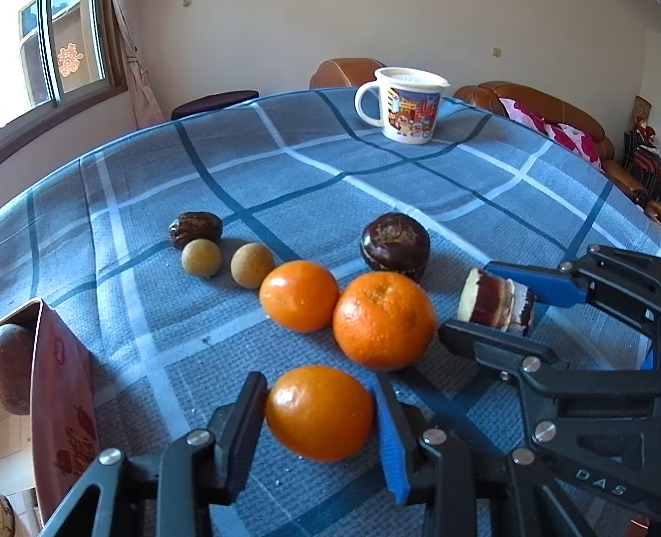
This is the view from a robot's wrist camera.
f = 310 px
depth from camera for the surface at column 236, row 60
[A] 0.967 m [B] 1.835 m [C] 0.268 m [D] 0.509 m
B
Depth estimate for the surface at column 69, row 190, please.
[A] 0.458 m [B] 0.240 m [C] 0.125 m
B
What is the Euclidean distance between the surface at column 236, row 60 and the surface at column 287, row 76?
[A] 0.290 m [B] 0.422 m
B
